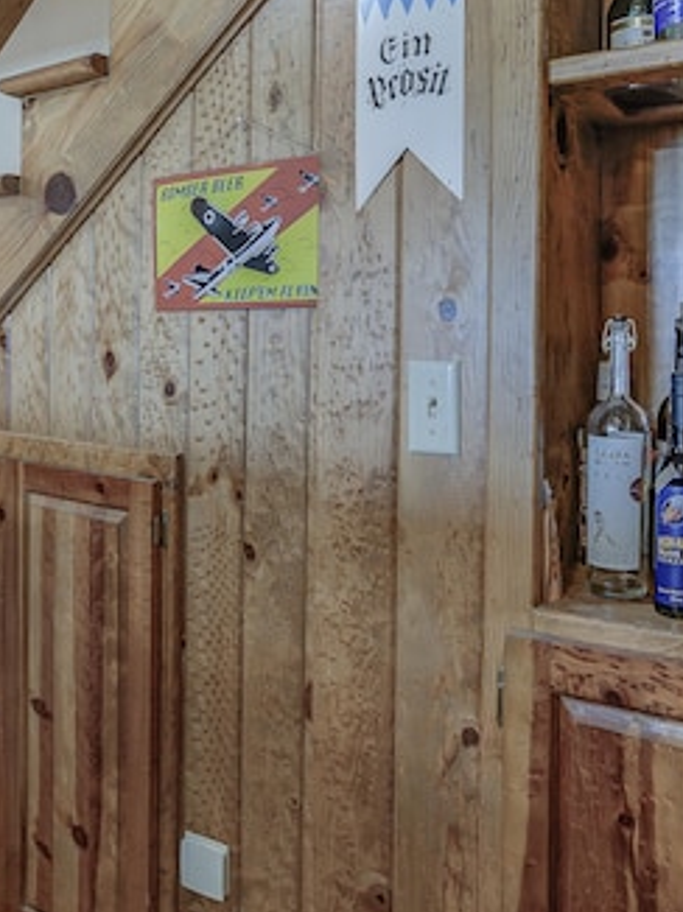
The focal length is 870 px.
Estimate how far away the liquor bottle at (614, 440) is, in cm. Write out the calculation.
Opposite edges: (621, 315), (614, 600)
Real size ≈ 35.7 cm
Size in the image = √((621 - 614)² + (600 - 315)²) = 285 px
Depth = focal length · real size / size in the image = 870 · 35.7 / 285 = 109.0 cm
